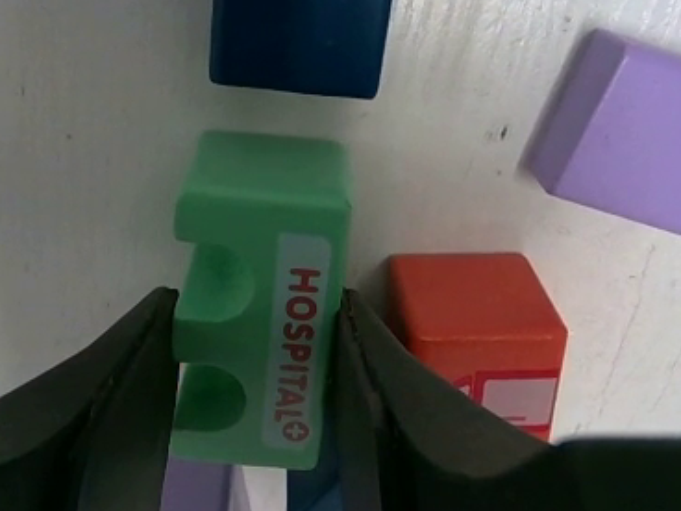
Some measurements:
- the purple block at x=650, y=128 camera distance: 13.2 cm
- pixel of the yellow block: yellow block not visible
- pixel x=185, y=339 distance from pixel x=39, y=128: 5.2 cm
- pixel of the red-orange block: x=470, y=326
